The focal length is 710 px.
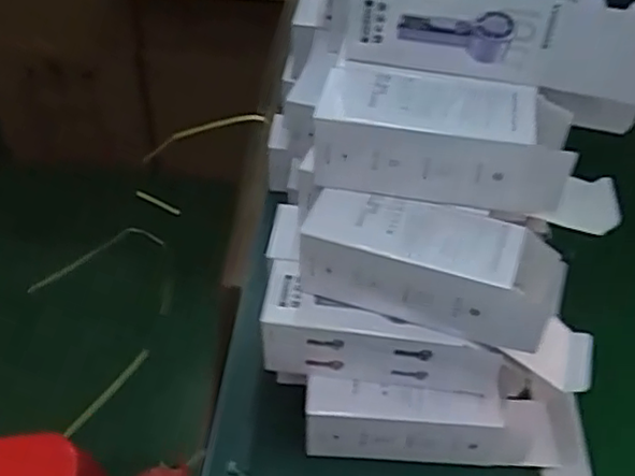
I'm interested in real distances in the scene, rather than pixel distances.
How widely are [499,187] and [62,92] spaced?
1742 mm

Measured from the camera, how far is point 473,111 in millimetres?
551

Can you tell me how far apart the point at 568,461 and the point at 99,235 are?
2.370m

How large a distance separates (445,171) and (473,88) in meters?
0.075

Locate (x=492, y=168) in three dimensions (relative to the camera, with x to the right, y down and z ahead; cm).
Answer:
(13.1, -5.2, 53.8)

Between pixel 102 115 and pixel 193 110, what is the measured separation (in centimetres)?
31.2

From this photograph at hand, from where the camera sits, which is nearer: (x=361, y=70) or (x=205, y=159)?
(x=361, y=70)

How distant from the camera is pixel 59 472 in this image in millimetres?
953

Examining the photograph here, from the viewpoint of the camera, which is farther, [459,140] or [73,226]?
[73,226]

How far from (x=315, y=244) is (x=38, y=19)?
1586 millimetres

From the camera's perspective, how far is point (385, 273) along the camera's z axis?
1.796 ft

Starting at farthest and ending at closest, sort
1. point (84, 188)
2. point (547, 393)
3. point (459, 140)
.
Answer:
point (84, 188) > point (547, 393) > point (459, 140)

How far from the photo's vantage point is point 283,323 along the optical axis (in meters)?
0.583

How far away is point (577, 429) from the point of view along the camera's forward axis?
2.182ft

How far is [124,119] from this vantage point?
6.544 feet

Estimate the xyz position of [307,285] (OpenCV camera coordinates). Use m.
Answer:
(-0.008, 0.040, 0.594)

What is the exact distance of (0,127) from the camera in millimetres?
2485

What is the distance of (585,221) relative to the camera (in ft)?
1.815

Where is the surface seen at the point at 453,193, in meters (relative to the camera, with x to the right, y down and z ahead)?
(0.107, -0.035, 0.565)

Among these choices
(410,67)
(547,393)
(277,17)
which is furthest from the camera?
(277,17)

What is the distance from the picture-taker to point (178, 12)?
1.623 meters

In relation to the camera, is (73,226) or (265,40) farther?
(73,226)

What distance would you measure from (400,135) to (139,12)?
1.339 meters
